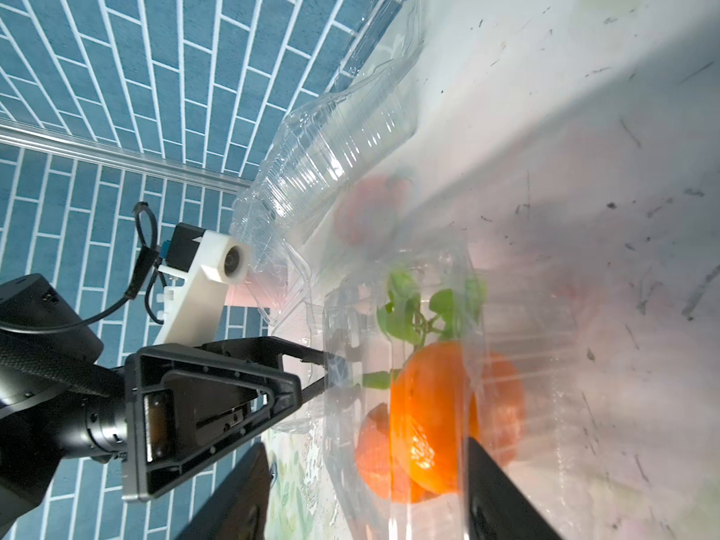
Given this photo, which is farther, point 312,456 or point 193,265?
point 312,456

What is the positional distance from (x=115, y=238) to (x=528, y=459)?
826 mm

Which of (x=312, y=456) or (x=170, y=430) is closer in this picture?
(x=170, y=430)

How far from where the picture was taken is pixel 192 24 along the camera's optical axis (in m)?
0.394

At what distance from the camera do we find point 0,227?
1.904 feet

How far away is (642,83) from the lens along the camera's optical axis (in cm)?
14.1

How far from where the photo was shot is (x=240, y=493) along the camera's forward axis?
7.2 cm

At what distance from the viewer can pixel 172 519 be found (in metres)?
0.642

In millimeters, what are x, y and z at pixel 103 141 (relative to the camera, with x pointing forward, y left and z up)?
(643, 547, 255)

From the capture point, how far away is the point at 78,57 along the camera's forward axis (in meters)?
0.443

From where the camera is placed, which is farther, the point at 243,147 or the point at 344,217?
the point at 243,147

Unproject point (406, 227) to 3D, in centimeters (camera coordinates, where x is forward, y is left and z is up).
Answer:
(28.2, -4.2, 3.6)

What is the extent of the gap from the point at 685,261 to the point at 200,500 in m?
0.890

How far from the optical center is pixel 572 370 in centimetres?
15.0

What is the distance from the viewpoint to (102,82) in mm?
487

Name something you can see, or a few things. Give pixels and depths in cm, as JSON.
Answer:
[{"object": "blue brick-patterned wall", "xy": [60, 93], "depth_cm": 51.2}]

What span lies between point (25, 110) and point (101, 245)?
0.248 meters

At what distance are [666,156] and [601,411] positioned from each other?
0.348 feet
